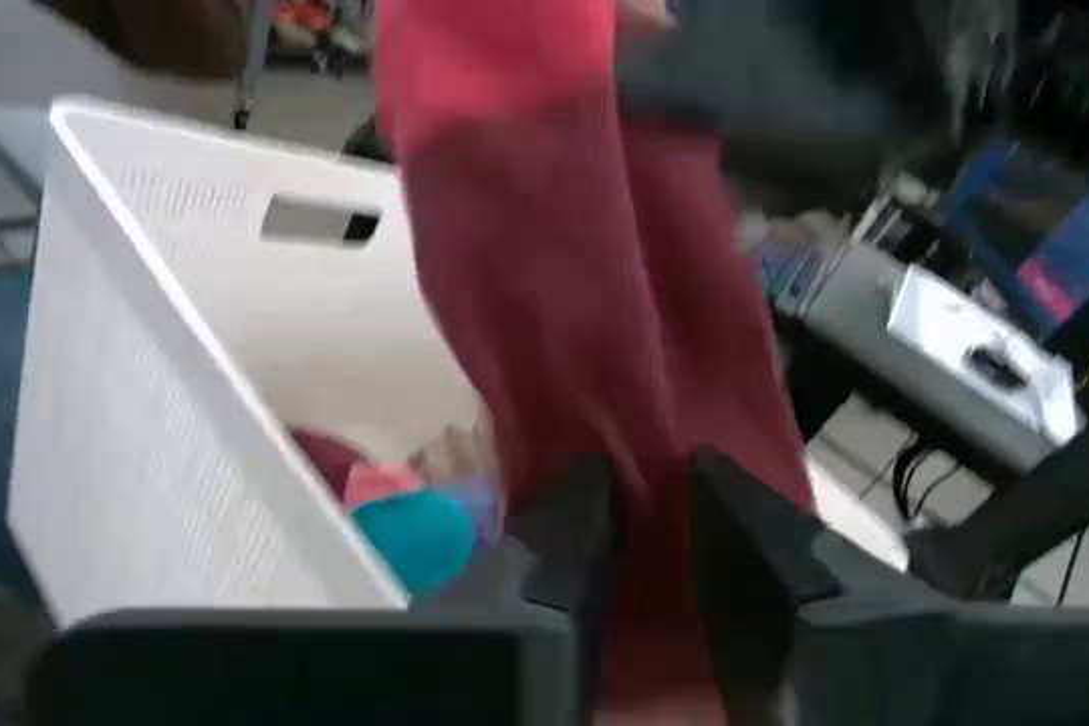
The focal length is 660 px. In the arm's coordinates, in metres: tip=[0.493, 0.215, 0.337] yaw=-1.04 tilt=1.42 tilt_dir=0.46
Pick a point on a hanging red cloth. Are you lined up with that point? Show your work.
Hanging red cloth: at (652, 503)
Where the gripper would land if lowered straight down: (640, 478)
Offset right in the picture: about 0.000 m
Offset up in the picture: about -0.010 m
Picture right, in the arm's axes = (cos(yaw), sin(yaw)) = (cos(-1.04), sin(-1.04)) = (0.506, -0.862)
Picture up, in the arm's axes = (-sin(yaw), cos(yaw)) = (0.862, 0.506)
Move = offset right * picture right + offset up * picture up = 0.000 * (0.506, -0.862) + (-0.010) * (0.862, 0.506) = (-0.009, -0.005) m
New position = tip + move = (0.493, 0.215) + (-0.009, -0.005) = (0.484, 0.210) m
Length of the move = sqrt((-0.009)^2 + (-0.005)^2) = 0.010 m
Lined up (within 0.02 m)? 0.010 < 0.02, so yes
